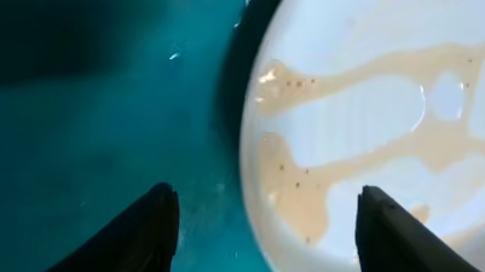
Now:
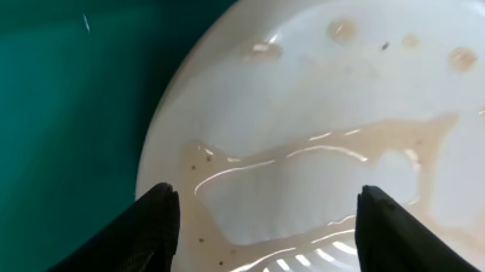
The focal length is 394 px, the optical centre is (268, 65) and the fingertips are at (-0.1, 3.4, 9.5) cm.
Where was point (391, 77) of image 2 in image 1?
[453, 4]
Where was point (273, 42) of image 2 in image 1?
out of view
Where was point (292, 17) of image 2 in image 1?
out of view
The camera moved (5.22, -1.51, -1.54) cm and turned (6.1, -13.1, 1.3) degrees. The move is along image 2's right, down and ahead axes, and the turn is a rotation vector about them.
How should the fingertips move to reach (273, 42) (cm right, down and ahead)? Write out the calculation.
In image 1: out of view, so can't triangulate
Estimated depth ≈ 14.0 cm
Right of the camera = (x − centre x) × depth / focal length = (273 − 268) × 14.0 / 394 = 0.2 cm
Down from the camera = (y − centre y) × depth / focal length = (42 − 65) × 14.0 / 394 = -0.8 cm
From the fingertips = (right, down, depth) − fingertips = (0.2, -0.8, 14.0) − (-0.1, 3.4, 9.5) = (0.3, -4.2, 4.5) cm
Is that point where the fingertips would close? no
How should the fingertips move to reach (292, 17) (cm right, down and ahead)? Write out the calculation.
In image 1: out of view, so can't triangulate
Estimated depth ≈ 13.9 cm
Right of the camera = (x − centre x) × depth / focal length = (292 − 268) × 13.9 / 394 = 0.8 cm
Down from the camera = (y − centre y) × depth / focal length = (17 − 65) × 13.9 / 394 = -1.7 cm
From the fingertips = (right, down, depth) − fingertips = (0.8, -1.7, 13.9) − (-0.1, 3.4, 9.5) = (0.9, -5.1, 4.4) cm
Is that point where the fingertips would close? no
